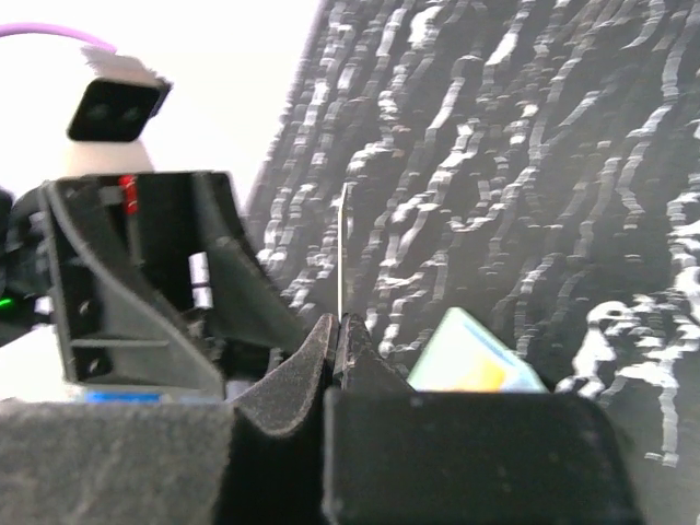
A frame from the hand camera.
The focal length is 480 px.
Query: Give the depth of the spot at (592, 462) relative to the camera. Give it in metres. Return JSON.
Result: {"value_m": 0.030}
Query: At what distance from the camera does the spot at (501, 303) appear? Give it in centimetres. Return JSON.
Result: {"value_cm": 33.8}
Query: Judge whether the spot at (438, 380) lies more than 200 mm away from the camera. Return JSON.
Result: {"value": true}
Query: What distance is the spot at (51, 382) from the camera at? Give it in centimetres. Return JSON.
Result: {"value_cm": 49.4}
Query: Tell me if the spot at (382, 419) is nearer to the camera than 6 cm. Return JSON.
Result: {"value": true}
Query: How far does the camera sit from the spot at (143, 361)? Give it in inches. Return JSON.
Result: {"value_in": 8.9}
